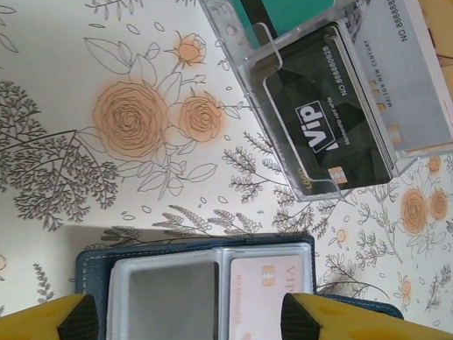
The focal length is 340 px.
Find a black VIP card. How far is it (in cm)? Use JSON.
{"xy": [318, 101], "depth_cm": 18.9}
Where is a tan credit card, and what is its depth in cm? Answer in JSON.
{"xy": [260, 279], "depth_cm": 20.0}
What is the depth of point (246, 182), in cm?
20.9
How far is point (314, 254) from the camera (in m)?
0.230
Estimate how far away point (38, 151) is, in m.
0.154
